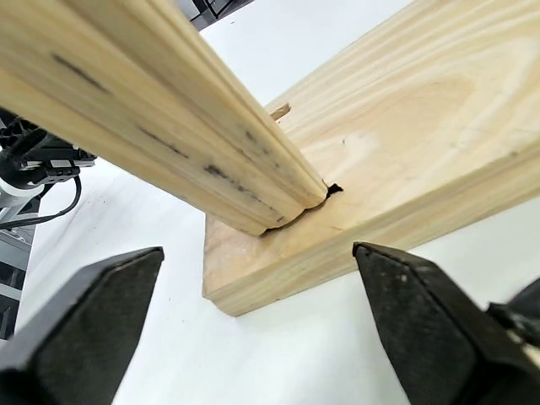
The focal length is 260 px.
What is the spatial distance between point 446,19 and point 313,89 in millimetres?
82

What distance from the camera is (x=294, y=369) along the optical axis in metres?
0.11

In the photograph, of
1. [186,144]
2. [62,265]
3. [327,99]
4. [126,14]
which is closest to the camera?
[126,14]

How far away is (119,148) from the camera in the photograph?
0.08 metres

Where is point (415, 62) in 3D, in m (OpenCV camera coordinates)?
(0.079, -0.086, 0.135)

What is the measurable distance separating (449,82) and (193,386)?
0.19 metres

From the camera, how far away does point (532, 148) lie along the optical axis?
0.272 ft

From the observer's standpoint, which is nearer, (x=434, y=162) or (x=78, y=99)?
(x=78, y=99)

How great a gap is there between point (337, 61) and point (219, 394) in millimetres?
225

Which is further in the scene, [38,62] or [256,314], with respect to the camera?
[256,314]

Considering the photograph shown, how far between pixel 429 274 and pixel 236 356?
0.10 m

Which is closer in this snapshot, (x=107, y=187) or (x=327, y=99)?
(x=327, y=99)

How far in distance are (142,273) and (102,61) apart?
59 mm

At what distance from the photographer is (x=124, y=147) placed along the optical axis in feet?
0.26

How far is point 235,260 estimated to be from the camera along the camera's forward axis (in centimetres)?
13.3

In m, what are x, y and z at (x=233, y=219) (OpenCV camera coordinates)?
(-0.015, -0.003, 0.118)

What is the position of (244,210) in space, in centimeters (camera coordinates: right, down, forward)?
(-0.9, -0.7, 11.4)

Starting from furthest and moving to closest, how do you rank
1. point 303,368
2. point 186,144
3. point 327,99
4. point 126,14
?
point 327,99 → point 303,368 → point 186,144 → point 126,14

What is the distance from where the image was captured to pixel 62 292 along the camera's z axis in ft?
0.20

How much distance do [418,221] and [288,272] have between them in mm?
59

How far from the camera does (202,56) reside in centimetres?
7.2

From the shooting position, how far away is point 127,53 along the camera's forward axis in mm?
65

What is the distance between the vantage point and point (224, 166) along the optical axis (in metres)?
0.09
